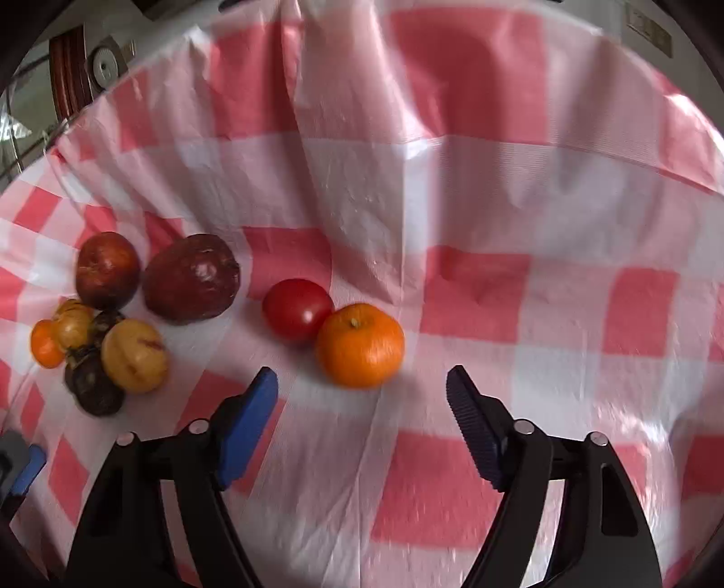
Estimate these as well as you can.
From the camera, how far is the tomato located at (297, 310)? In centimeters, please.

Approx. 13.5 cm.

how far away is the small orange located at (360, 346) from the camera in this shot
In centimeters, please.

Approx. 11.7 cm.

Find the distance between the spot at (354, 474) and the camera. In centimeters, please.

Approx. 10.5 cm.

